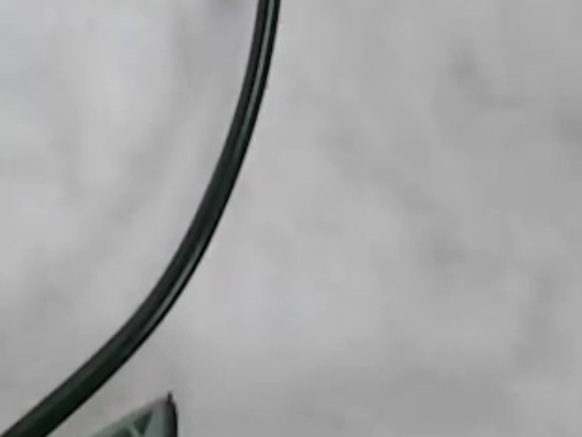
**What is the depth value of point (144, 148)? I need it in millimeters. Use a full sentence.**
The camera is separated from point (144, 148) by 148 mm.

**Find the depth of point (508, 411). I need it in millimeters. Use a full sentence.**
The camera is separated from point (508, 411) by 148 mm.

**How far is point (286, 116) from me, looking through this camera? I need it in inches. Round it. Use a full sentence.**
From the viewpoint of this photo, point (286, 116) is 6 in away.

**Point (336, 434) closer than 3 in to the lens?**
no

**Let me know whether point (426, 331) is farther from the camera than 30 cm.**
no

